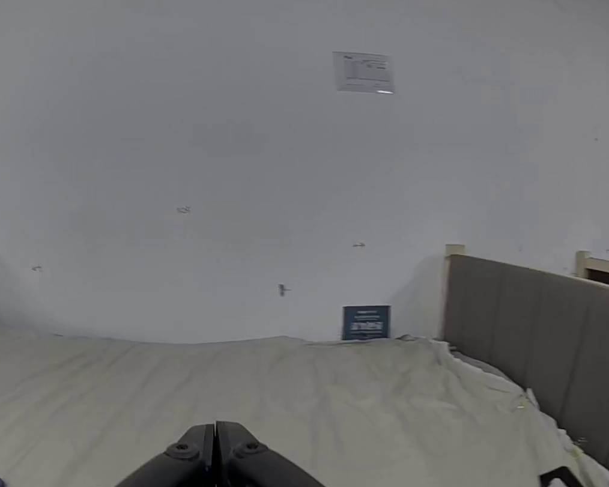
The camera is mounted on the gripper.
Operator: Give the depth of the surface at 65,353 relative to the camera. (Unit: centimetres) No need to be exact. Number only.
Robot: 84
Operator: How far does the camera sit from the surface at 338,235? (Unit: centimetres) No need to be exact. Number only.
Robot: 119
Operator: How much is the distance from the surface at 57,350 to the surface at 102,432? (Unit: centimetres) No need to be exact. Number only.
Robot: 55
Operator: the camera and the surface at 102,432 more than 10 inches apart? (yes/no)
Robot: Yes
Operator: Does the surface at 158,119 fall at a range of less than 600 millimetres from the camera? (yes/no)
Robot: No
